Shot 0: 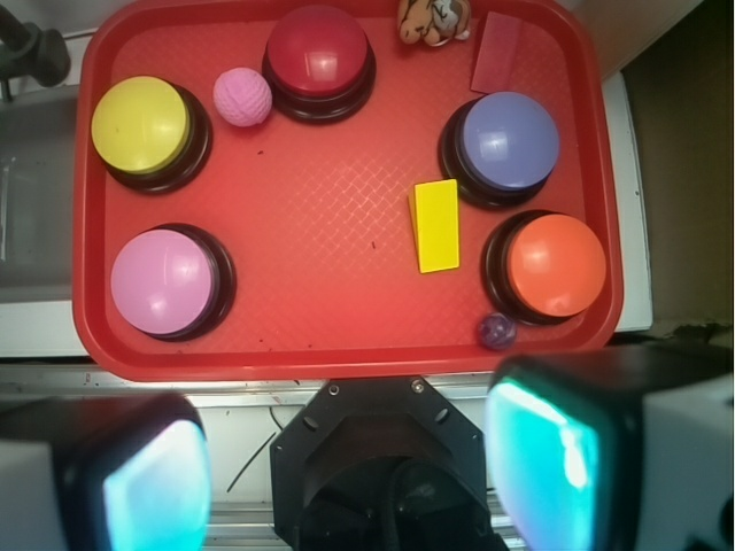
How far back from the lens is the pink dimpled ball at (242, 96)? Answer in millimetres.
259 mm.
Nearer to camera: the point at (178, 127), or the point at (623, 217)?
The point at (178, 127).
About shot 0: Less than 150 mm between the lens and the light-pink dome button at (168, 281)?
No.
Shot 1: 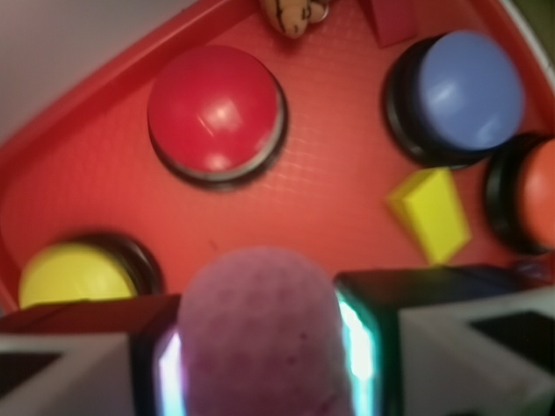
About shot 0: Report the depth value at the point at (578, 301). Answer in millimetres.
259 mm.
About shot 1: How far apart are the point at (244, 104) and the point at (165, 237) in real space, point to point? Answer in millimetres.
99 mm.
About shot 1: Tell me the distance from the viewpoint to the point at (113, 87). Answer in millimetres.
171 mm.
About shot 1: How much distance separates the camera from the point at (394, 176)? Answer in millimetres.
200 mm.
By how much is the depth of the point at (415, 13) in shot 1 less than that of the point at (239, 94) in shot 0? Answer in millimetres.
64 mm.
